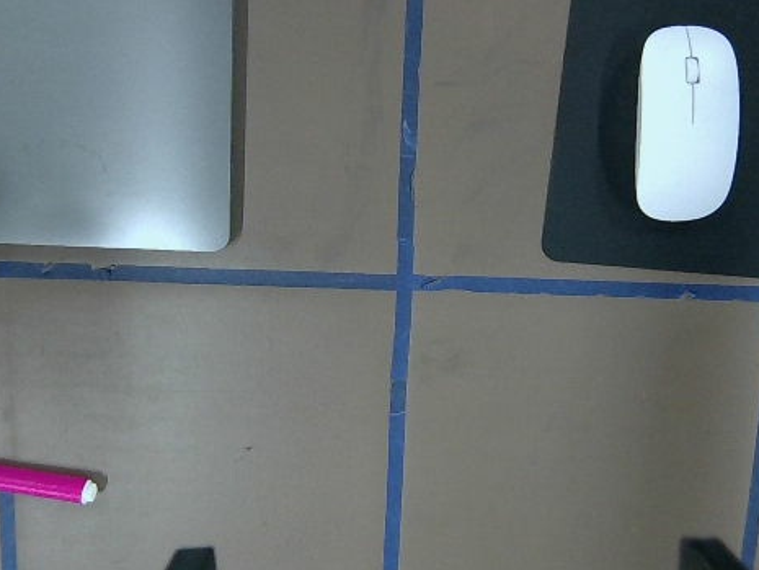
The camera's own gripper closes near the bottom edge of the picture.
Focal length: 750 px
### Give me the side offset to the white mouse, measured from the fingertips. [inches] Roughly is fine.
For the white mouse: 6 in right.

### How far is the white mouse in front of your fingers, counting only the direction they point? [inches] Roughly is fine.
Close to 11 in.

### in the cam frame, jaws up or down toward the white mouse
Nudge it up.

